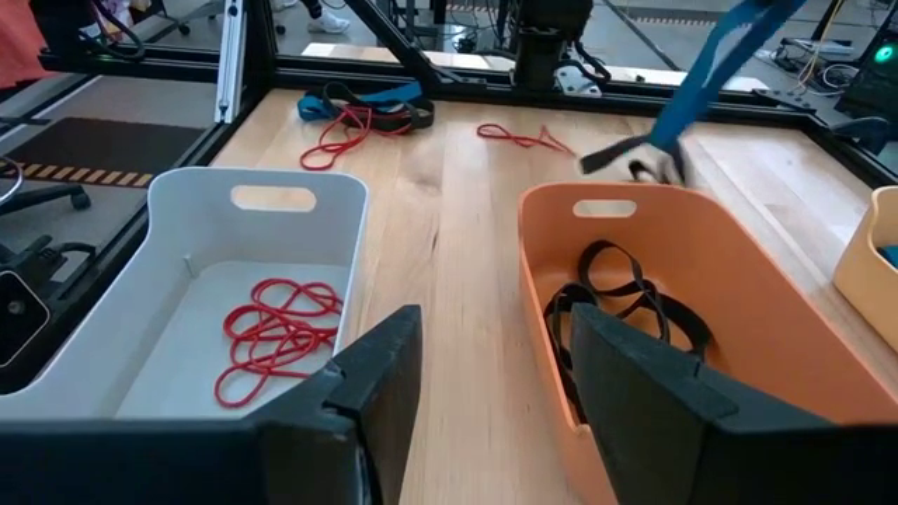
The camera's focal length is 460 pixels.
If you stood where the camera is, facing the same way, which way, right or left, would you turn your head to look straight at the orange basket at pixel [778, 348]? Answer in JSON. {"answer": "right"}
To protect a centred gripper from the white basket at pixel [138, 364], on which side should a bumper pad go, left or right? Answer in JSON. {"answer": "left"}
